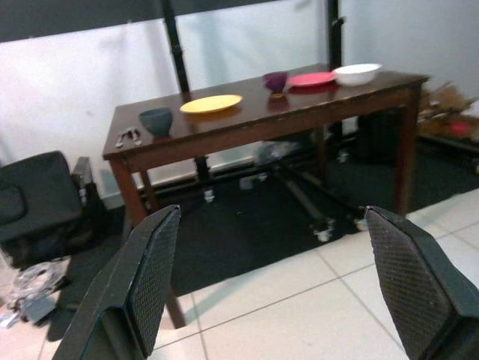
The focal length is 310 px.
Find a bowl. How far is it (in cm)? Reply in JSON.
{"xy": [353, 75], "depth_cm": 95.1}
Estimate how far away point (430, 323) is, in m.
0.07
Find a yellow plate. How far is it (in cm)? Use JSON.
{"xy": [210, 104], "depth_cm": 99.0}
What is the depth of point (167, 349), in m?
0.91
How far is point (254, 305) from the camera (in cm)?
100.8
